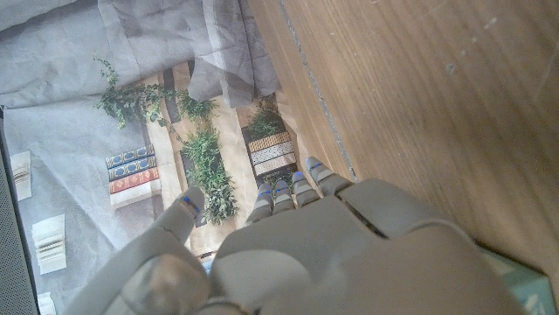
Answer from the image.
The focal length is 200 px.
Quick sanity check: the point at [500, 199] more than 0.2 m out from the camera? no
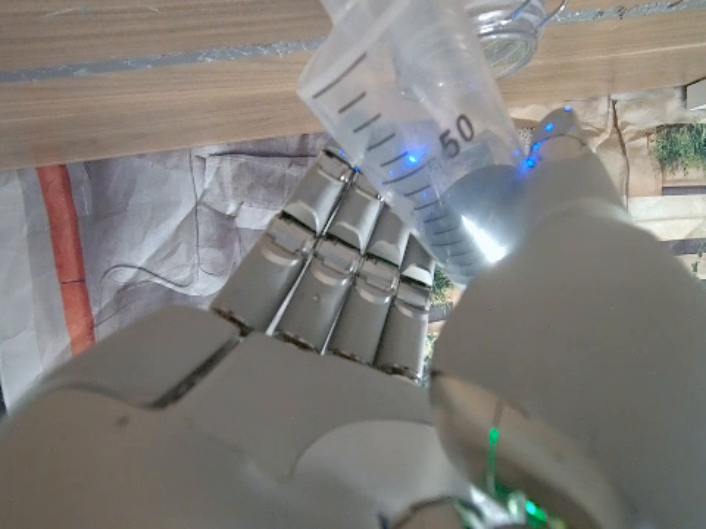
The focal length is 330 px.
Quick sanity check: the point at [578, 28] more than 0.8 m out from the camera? no
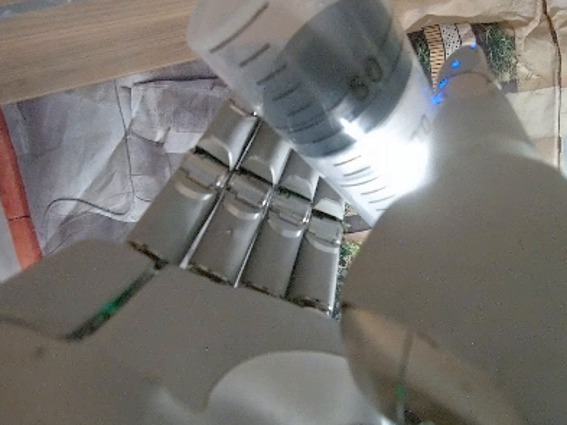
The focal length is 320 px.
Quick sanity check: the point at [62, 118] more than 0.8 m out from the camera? no
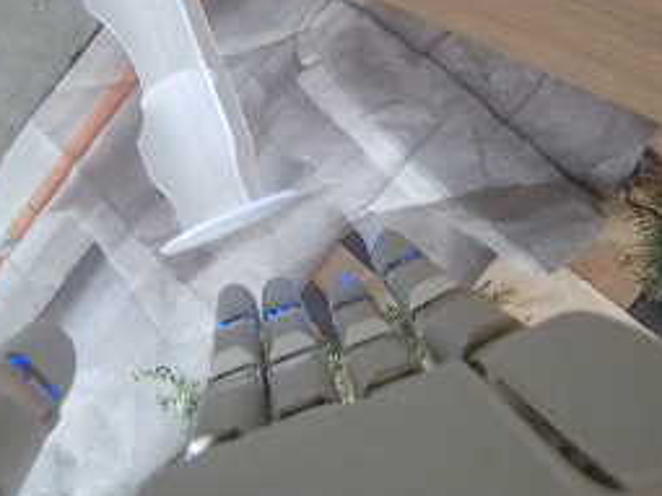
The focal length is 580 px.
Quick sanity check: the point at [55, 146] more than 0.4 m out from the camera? yes
